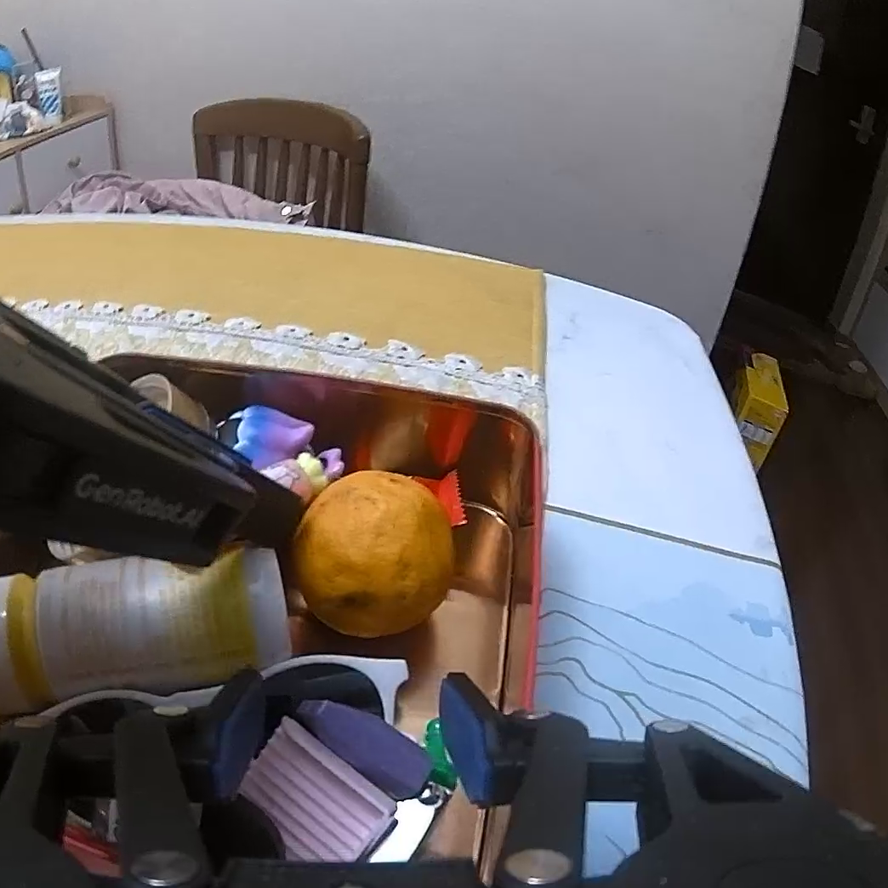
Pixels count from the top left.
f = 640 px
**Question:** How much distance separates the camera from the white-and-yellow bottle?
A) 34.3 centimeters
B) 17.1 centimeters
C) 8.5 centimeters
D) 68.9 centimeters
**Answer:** B)

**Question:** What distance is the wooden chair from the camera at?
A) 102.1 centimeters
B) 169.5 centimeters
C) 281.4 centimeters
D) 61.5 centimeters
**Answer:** A)

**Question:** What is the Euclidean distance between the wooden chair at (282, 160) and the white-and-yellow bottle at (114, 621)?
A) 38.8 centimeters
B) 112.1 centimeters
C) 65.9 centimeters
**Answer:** B)

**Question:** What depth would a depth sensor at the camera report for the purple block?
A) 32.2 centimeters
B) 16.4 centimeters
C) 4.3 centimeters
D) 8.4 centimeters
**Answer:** B)

